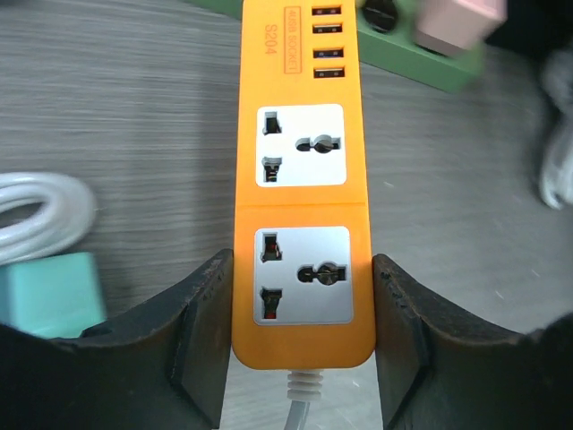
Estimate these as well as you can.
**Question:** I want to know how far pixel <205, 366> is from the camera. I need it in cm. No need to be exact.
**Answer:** 11

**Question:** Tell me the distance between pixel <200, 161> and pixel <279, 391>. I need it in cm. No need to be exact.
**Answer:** 14

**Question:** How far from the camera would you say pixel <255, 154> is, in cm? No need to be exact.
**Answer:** 15

